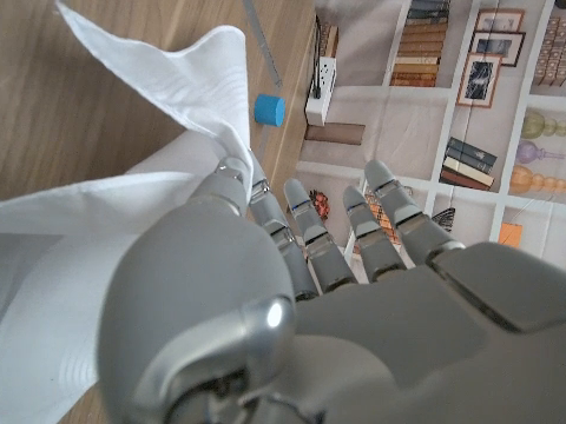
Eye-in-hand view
Measured from the camera, the blue block at (268, 108) is 39.5 cm away.
The surface at (337, 31) lies at roughly 71.6 cm from the camera.
From the lens, the surface at (21, 159) is about 14.3 cm away.
Seen from the camera, the surface at (445, 110) lies at a depth of 61.7 cm.
